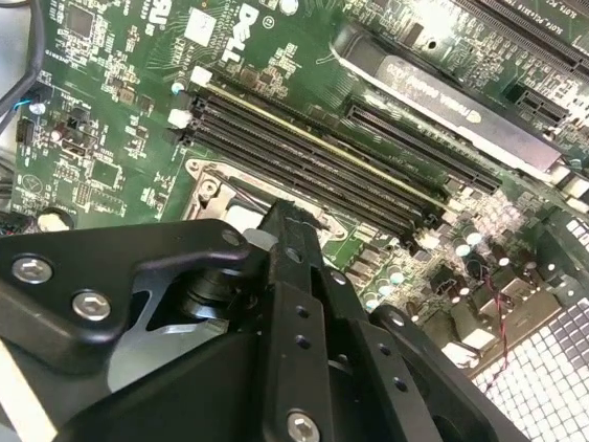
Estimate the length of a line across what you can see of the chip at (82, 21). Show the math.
Real span ≈ 1.2 cm
Edge pixels: (68, 19), (92, 24)
Span in pixels = sqrt((92 - 68)^2 + (24 - 19)^2) = 25 px
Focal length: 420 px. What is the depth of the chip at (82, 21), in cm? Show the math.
Distance = focal length * real span / span in pixels = 420 * 1.2 / 25 = 20.2 cm
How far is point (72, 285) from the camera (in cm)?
7.1
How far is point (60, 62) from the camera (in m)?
0.205
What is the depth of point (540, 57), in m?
0.180
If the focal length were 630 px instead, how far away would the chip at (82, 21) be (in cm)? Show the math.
Distance = focal length * real span / span in pixels = 630 * 1.2 / 25 = 30.2 cm
